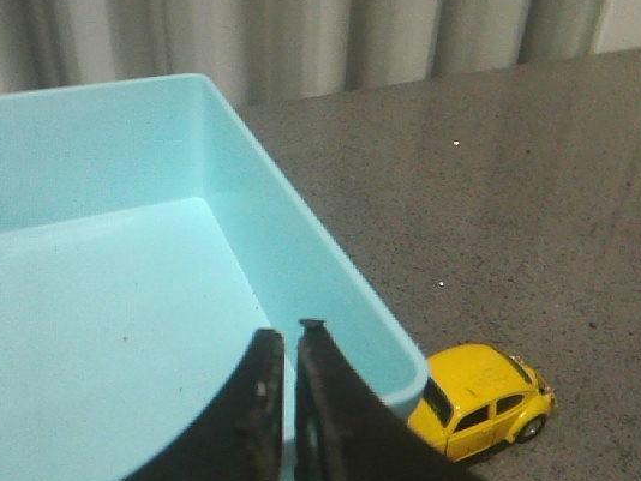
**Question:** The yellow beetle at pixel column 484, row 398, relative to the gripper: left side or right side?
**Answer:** right

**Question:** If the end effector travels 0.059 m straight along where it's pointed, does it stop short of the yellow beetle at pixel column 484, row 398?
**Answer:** yep

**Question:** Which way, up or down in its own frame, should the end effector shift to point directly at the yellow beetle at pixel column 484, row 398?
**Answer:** down

